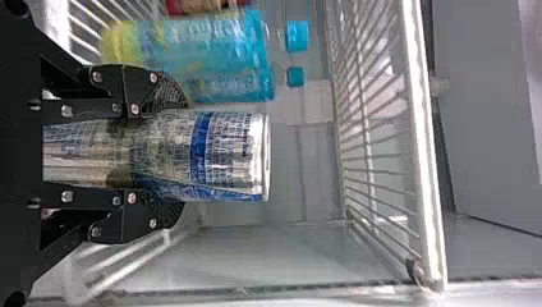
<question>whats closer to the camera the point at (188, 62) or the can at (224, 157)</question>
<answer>the can at (224, 157)</answer>
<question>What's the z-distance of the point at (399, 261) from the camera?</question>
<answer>around 28.9cm</answer>
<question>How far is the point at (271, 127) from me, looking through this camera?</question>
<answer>around 55.4cm</answer>
